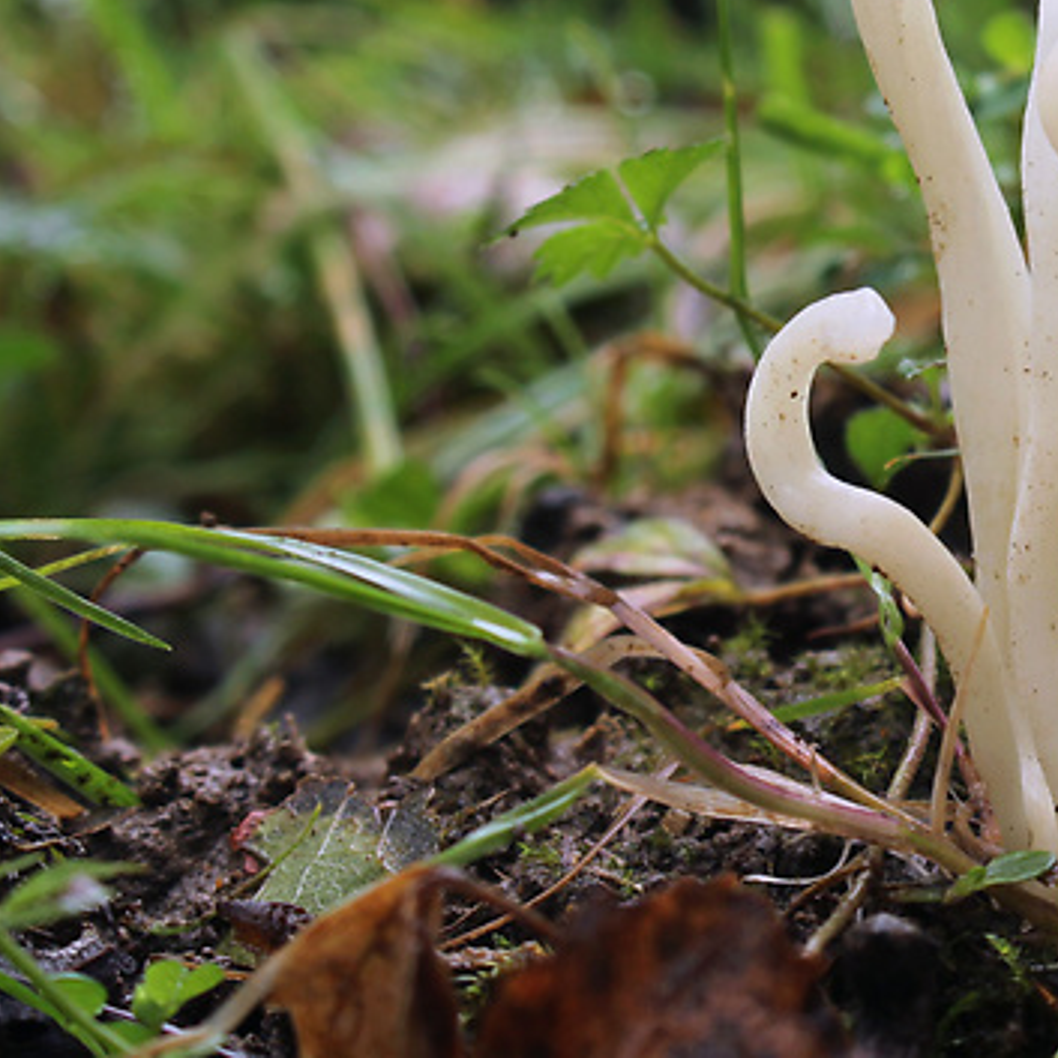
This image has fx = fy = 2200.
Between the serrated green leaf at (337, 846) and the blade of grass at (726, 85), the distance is 5.6 cm.
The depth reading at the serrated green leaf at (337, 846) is 14.0 cm.
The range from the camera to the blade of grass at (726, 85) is 15.1 cm.
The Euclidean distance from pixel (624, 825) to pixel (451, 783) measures 1.4 cm.
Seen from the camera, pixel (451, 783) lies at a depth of 14.7 cm.
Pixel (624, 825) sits 14.0 cm from the camera.
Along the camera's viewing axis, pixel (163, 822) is 14.5 cm out.
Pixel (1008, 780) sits 12.9 cm from the camera.
